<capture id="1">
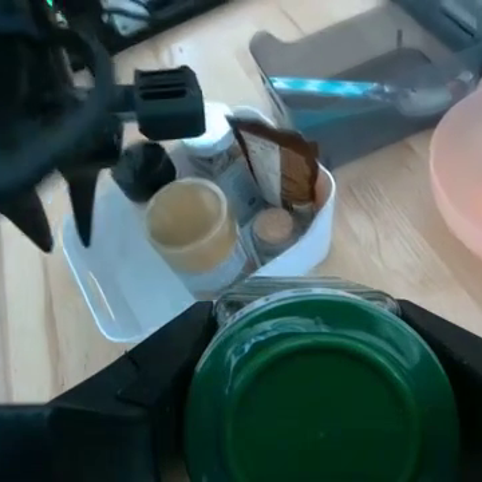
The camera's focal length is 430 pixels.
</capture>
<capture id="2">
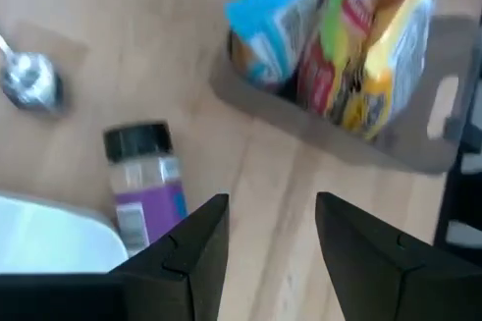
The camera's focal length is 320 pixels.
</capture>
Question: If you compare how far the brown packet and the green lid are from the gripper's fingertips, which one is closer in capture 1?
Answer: The green lid.

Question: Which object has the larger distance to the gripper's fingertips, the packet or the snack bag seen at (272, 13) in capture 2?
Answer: The packet.

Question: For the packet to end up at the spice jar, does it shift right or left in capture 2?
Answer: Left.

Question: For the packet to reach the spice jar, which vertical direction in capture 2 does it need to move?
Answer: Down.

